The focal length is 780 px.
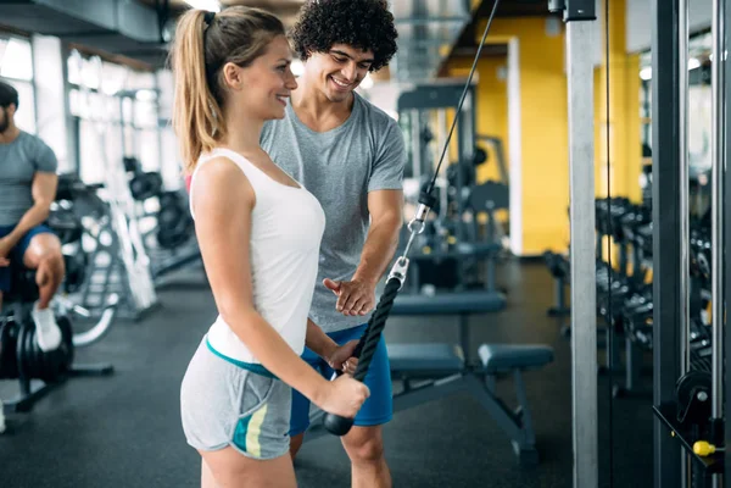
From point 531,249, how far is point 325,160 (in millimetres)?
6920

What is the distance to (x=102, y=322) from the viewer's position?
4.75 meters

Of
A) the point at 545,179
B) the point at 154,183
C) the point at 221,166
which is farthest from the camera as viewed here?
the point at 545,179

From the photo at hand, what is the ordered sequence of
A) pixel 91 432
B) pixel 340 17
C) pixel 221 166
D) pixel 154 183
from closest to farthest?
1. pixel 221 166
2. pixel 340 17
3. pixel 91 432
4. pixel 154 183

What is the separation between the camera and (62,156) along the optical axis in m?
7.95

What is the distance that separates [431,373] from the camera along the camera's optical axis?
2898 mm

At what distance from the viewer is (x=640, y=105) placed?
641cm

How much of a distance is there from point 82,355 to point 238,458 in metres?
3.81

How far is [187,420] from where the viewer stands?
113cm

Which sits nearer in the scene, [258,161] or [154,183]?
[258,161]

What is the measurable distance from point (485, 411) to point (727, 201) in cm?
228

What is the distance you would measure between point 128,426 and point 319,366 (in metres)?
1.95

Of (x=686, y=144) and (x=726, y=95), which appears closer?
(x=726, y=95)

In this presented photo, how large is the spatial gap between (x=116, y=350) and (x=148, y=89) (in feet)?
9.50

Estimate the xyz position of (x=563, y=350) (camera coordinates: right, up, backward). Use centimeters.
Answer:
(109, -59, -433)

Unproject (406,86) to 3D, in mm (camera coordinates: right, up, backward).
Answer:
(920, 3555, -17656)

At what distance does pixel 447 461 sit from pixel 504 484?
0.89ft

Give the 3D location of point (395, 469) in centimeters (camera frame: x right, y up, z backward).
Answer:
(11, -80, -277)

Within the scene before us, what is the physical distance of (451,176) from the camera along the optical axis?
7.36 metres

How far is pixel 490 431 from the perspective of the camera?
314cm

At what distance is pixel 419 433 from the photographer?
123 inches

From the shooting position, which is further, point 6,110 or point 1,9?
point 1,9

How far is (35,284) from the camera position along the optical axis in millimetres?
3561
